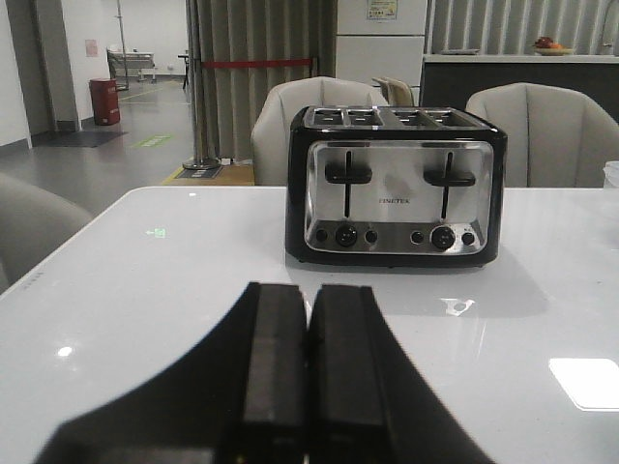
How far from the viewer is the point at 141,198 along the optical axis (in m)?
0.856

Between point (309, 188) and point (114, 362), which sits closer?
point (114, 362)

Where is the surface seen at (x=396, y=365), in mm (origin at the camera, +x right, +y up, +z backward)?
(15, -27, -83)

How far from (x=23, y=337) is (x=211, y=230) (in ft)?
0.997

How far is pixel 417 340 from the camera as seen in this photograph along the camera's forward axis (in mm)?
454

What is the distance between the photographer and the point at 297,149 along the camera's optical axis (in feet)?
1.825

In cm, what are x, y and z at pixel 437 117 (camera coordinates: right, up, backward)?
(18.2, 13.3, -68.1)

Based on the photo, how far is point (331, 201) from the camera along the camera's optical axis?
0.567 metres

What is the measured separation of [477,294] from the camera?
0.542m

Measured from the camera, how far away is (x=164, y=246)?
0.657 meters

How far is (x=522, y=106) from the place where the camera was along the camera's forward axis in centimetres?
141.4

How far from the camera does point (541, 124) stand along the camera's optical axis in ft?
4.611

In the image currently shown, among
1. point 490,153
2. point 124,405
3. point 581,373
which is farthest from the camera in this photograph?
point 490,153

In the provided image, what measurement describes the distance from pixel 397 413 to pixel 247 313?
3.9 cm

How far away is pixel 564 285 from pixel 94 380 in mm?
513

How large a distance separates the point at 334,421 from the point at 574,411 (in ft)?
1.251

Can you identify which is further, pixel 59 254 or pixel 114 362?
pixel 59 254

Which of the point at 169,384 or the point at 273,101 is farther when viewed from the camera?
the point at 273,101

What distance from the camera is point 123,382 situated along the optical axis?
0.396m

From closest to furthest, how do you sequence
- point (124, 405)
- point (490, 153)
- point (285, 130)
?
1. point (124, 405)
2. point (490, 153)
3. point (285, 130)

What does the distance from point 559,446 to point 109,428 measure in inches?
14.52

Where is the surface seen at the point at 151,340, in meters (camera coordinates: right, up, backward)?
(-0.150, -0.123, -0.450)

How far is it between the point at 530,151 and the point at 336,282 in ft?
3.571
